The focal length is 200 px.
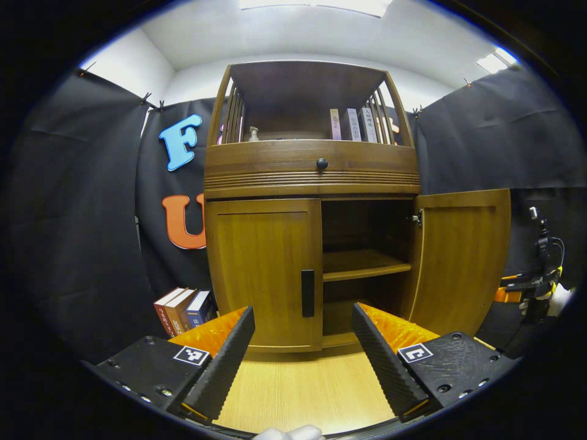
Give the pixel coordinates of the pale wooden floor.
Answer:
[302,392]

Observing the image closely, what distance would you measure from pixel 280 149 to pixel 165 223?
0.762 m

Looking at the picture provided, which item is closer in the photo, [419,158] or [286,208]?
[286,208]

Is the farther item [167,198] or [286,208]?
[167,198]

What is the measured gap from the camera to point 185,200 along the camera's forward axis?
0.845m

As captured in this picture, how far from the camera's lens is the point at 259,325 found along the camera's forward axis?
46.7 centimetres

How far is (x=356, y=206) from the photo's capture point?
2.590 ft

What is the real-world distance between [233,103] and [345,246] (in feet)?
2.520

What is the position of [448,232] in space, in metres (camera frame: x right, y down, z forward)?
(0.332, 0.030, 0.324)

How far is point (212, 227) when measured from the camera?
43.3cm

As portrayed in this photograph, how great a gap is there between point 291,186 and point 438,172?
107.7 centimetres

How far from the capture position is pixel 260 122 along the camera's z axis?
2.531 ft

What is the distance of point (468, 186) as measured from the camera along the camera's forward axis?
28.67 inches

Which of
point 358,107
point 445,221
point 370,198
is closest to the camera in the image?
point 445,221

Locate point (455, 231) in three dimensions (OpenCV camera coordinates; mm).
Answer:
(333, 25, 301)

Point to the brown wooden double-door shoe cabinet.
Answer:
(311,178)

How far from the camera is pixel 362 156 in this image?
1.402ft

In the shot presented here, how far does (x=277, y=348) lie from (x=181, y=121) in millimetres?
1249

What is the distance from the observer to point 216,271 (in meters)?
0.446
